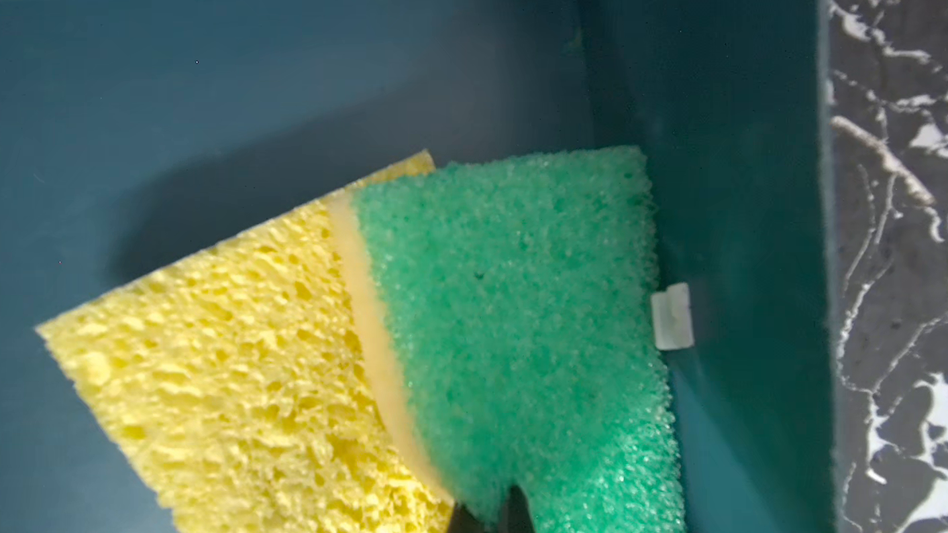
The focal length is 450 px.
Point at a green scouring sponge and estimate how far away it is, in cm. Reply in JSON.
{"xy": [496, 259], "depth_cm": 8.7}
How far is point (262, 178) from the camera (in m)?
0.108
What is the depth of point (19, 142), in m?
0.096
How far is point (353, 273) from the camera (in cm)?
8.5
